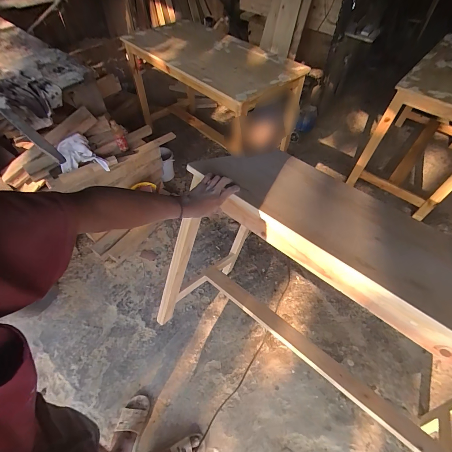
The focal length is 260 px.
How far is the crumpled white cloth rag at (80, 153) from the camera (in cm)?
146.7
